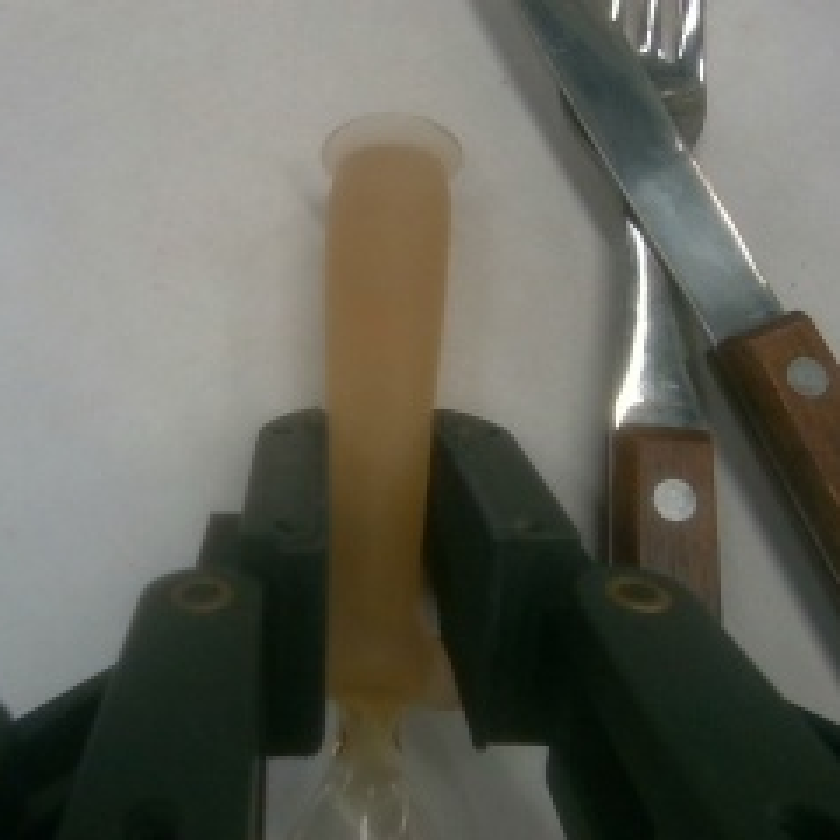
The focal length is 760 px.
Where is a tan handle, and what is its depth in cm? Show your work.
Pixel: (390, 173)
Edge pixels: (331, 411), (433, 415)
Span in the image = √((433 - 331)² + (415 - 411)²) = 102 px
Actual span ≈ 1.2 cm
Distance = focal length × actual span / span in the image = 760 × 1.2 / 102 = 8.9 cm
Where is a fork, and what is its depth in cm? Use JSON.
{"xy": [663, 512], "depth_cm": 10.1}
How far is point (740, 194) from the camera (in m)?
0.12
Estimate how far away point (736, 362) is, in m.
0.11
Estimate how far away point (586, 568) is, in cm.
7.1
